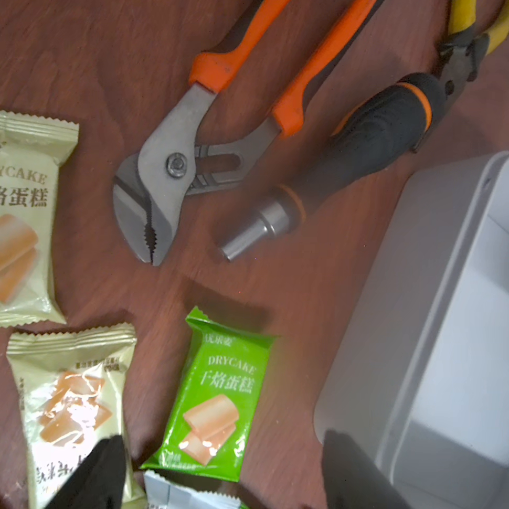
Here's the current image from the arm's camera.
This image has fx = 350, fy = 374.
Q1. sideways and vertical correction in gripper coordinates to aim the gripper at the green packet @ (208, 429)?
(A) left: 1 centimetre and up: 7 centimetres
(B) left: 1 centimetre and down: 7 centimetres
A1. B

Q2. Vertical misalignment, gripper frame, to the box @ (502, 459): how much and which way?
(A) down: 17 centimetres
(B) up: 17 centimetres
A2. A

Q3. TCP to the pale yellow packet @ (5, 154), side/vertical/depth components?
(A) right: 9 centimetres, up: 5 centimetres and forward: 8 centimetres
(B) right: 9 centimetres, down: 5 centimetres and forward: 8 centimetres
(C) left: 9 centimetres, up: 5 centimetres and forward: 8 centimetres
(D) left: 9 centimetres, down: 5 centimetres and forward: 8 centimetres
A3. C

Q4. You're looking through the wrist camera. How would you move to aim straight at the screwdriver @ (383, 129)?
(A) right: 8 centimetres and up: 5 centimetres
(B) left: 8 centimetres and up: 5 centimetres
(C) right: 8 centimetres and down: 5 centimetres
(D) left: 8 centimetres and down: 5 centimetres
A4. A

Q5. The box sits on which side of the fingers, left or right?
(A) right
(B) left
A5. A

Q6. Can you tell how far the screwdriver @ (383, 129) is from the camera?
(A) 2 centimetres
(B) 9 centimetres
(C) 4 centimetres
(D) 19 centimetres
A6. D

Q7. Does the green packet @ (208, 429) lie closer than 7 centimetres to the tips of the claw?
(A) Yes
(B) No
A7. B

